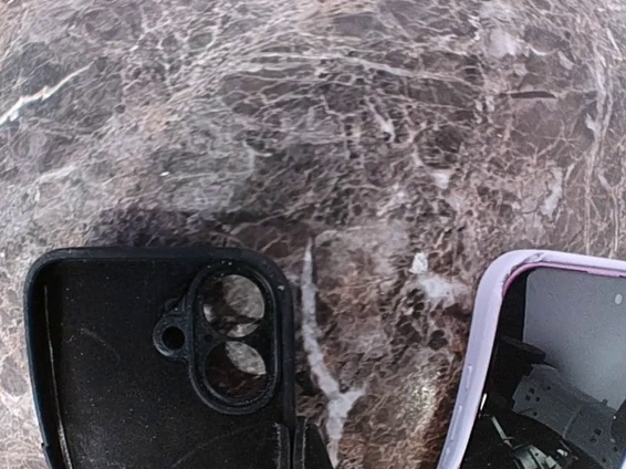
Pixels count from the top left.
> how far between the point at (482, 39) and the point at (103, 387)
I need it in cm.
15.7 centimetres
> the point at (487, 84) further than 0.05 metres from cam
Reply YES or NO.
YES
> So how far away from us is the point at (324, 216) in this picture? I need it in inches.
4.0 inches
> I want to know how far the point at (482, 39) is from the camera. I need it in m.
0.101 metres
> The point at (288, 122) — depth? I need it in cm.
10.3 centimetres
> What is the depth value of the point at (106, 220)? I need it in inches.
4.1 inches
